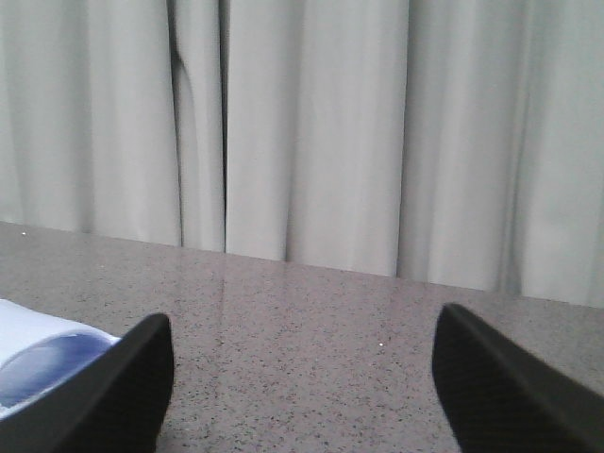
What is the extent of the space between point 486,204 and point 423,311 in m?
0.180

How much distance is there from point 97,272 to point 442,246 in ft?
1.522

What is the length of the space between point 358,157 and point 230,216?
214 millimetres

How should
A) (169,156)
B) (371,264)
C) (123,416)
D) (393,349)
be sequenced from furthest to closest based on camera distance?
(169,156) > (371,264) > (393,349) > (123,416)

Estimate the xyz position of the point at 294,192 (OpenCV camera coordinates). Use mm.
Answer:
(-16, -37, 700)

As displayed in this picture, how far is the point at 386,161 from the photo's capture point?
2.076 ft

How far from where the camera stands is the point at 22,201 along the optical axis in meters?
0.780

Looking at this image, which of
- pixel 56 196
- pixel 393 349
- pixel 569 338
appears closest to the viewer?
pixel 393 349

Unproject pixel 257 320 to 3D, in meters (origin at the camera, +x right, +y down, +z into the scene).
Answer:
(-0.053, 0.114, 0.506)

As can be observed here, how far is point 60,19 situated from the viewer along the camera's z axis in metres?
0.708

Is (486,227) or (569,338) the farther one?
(486,227)

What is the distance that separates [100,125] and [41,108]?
3.47 inches

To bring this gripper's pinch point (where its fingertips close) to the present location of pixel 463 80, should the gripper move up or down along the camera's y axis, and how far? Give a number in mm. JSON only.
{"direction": "up", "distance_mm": 206}

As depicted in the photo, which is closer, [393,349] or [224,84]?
[393,349]

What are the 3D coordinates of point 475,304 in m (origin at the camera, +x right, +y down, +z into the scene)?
(0.214, 0.111, 0.587)

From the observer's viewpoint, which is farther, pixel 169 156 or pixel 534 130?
pixel 169 156

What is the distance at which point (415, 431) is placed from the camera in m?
0.346

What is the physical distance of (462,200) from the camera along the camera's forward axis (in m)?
0.625

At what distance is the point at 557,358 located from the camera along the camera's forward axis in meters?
0.468

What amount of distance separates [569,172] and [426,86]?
21.3cm

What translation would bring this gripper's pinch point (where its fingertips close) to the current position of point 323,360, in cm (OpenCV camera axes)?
(1.6, 10.3, 31.5)

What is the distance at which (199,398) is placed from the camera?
1.203 ft

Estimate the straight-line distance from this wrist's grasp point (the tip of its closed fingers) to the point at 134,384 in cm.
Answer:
4.4

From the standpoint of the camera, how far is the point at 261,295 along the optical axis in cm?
56.9

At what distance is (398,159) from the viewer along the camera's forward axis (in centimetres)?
63.7

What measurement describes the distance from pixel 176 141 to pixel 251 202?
157 millimetres

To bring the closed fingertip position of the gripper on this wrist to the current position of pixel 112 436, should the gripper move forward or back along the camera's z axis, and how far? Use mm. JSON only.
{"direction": "back", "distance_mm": 38}
